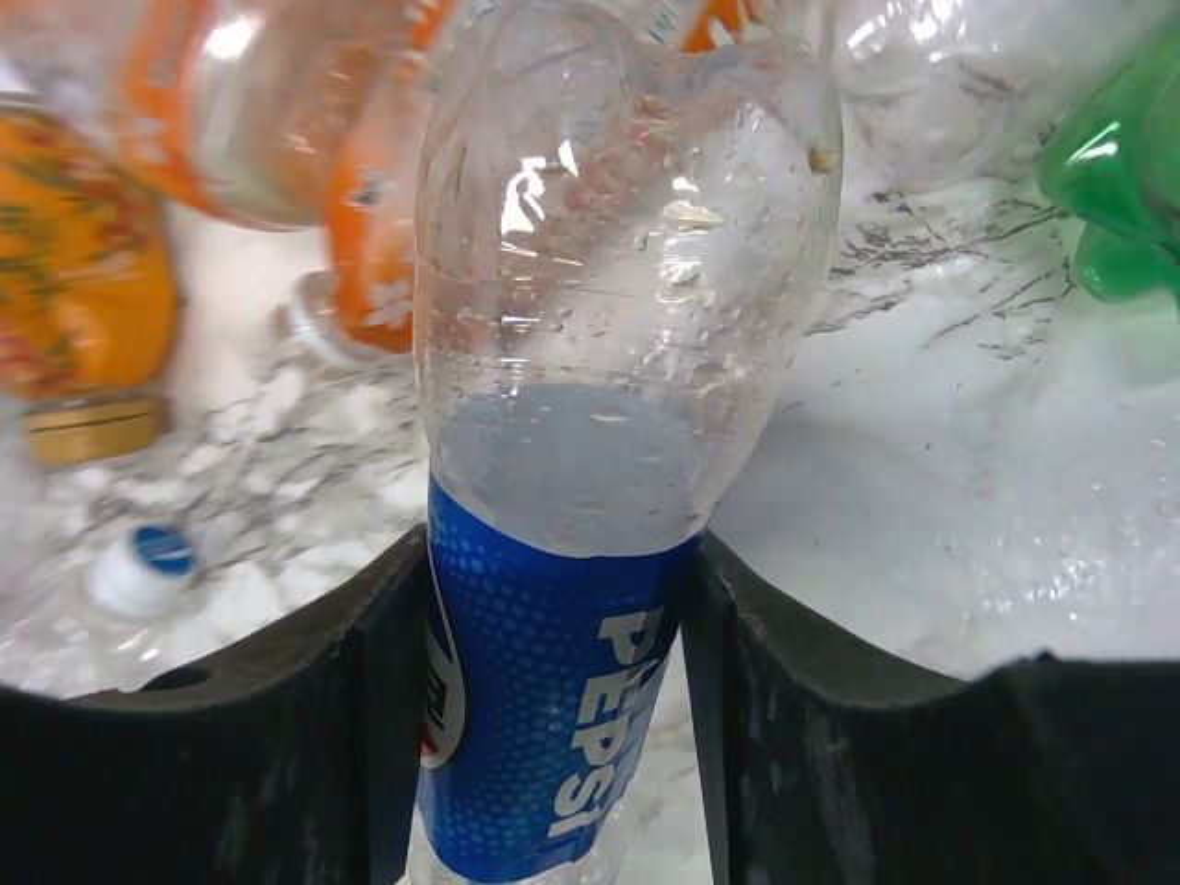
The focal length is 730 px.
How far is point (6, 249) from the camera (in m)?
0.22
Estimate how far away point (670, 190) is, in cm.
10.0
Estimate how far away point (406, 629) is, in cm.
10.9
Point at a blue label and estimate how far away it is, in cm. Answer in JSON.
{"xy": [161, 548], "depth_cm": 27.0}
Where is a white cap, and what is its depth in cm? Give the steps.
Location: (137, 581)
Edges: (114, 544), (174, 604)
Span in the image = √((174 - 114)² + (604 - 544)²) = 85 px
Physical span ≈ 3.1 cm
Distance from the camera = focal length × physical span / span in the image = 730 × 3.1 / 85 = 26.6 cm
